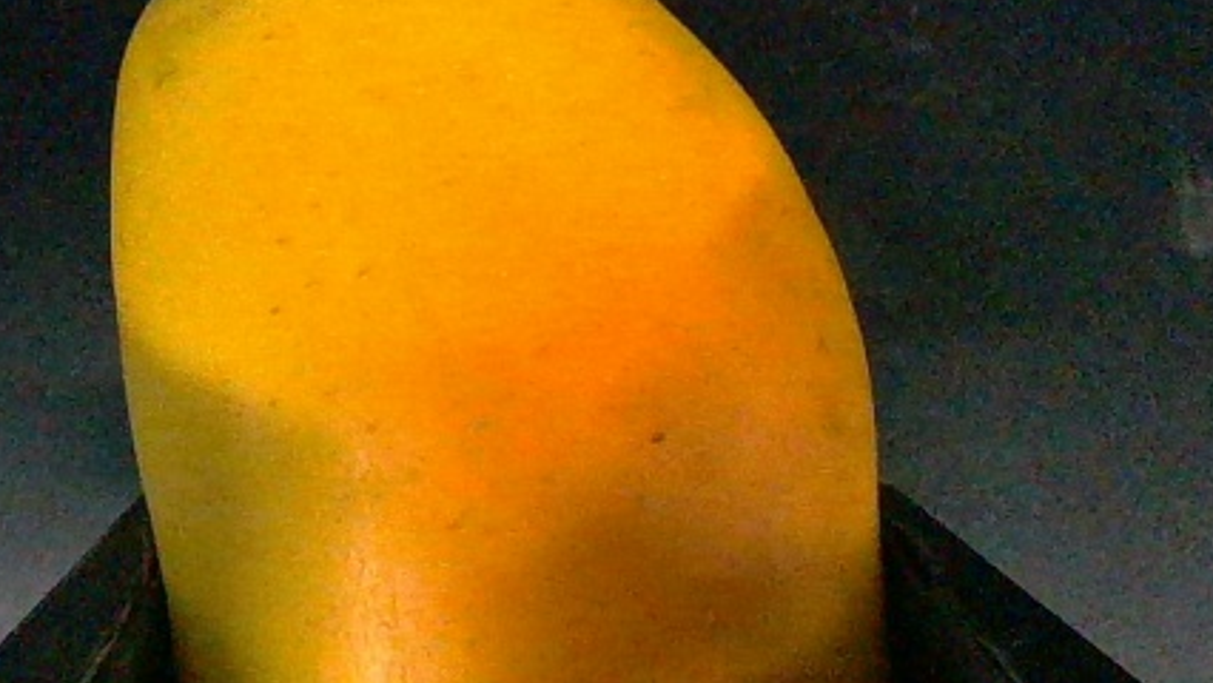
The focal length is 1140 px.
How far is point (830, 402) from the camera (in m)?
0.082
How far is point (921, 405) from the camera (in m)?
0.128
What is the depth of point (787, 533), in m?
0.077
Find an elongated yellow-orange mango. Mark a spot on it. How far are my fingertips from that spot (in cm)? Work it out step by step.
Where the fingertips would meet: at (527, 524), depth ≈ 10.0 cm
Elongated yellow-orange mango: at (499, 371), depth ≈ 7.3 cm
Ahead = object depth − fingertip depth = 7.3 − 10.0 = -2.7 cm
Right of the fingertips ≈ -0.4 cm
Down from the fingertips ≈ -1.6 cm
Straight-line distance = √(ahead² + right² + down²) = √((-2.7)² + (-0.4)² + (-1.6)²) = 3.2 cm
